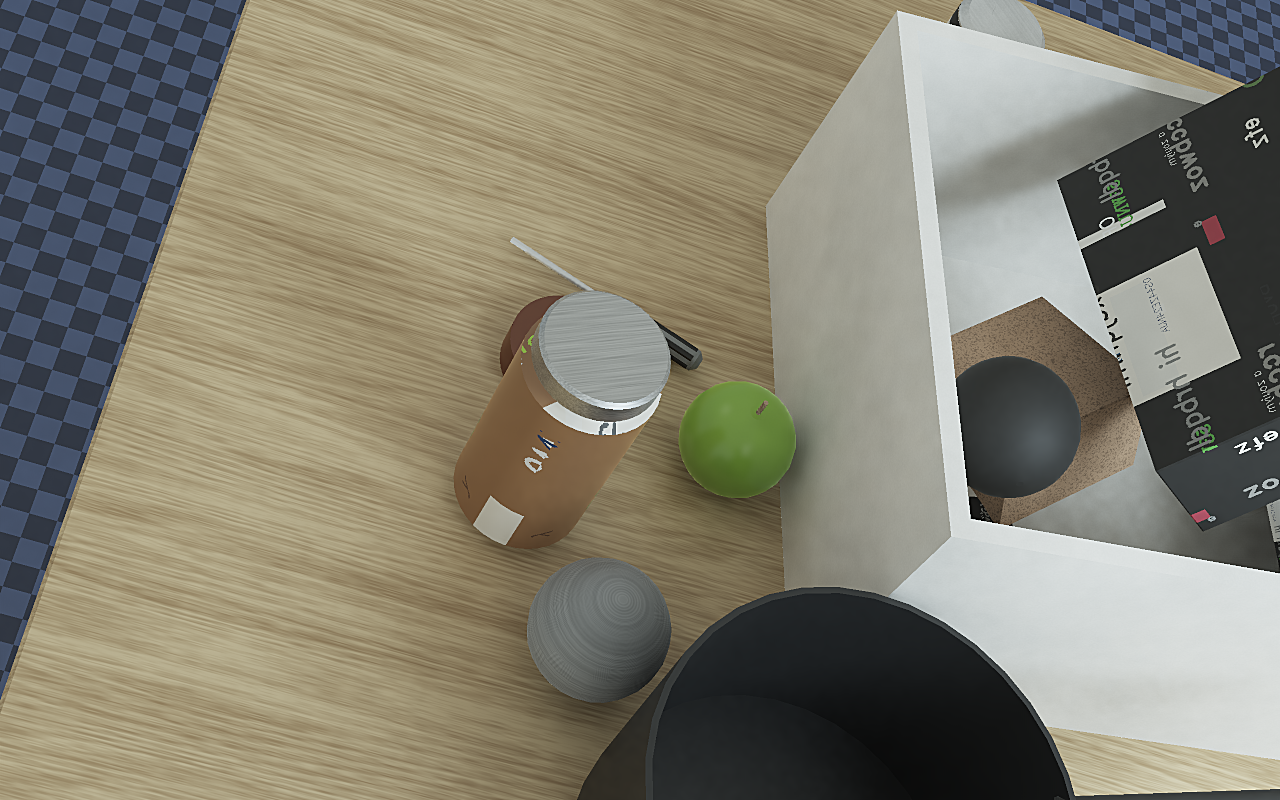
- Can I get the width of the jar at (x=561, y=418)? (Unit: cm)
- About 6.4 cm across.
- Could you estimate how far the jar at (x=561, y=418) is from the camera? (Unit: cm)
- Estimated at 82.9 cm.
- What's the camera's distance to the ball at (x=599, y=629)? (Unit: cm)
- Approximately 85.0 cm.
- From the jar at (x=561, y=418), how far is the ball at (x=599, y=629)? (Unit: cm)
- Straight line: 9.8 cm.
